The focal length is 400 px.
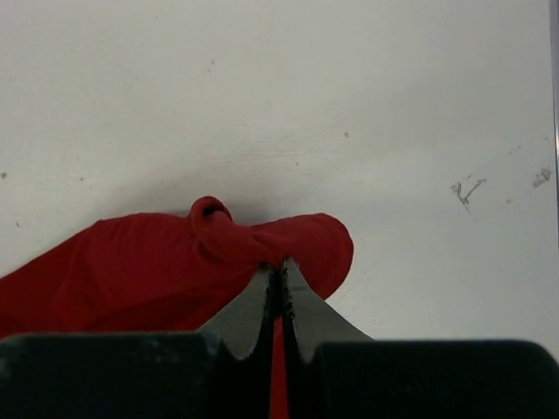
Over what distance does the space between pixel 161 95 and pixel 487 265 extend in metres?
0.36

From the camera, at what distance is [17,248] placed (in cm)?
37.4

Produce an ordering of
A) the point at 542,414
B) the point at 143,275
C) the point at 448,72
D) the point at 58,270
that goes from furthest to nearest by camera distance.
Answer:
the point at 448,72
the point at 58,270
the point at 143,275
the point at 542,414

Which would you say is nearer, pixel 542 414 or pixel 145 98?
pixel 542 414

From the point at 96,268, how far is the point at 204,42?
22.1cm

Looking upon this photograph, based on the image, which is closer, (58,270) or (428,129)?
(58,270)

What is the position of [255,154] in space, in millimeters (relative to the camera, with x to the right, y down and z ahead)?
(-22, -51, 379)

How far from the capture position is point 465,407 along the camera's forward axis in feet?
0.10

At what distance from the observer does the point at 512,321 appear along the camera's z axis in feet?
1.31

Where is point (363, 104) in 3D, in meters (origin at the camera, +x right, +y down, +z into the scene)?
(0.080, -0.100, 0.380)

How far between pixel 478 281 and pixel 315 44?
0.922ft

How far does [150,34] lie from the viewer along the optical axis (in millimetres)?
367

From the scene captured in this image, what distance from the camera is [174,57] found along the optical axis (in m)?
0.37

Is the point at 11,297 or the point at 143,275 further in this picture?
the point at 11,297

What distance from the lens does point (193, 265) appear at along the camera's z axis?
266mm

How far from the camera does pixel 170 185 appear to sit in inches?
14.84

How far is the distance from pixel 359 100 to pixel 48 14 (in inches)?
11.64

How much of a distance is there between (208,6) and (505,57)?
0.945 ft

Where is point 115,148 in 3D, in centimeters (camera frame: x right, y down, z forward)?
(-15.2, -5.6, 37.2)

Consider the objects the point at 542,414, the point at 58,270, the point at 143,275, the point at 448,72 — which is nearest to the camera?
the point at 542,414

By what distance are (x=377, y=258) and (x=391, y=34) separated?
0.703 feet

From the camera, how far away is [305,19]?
1.222 feet

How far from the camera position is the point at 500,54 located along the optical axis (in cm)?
38.3
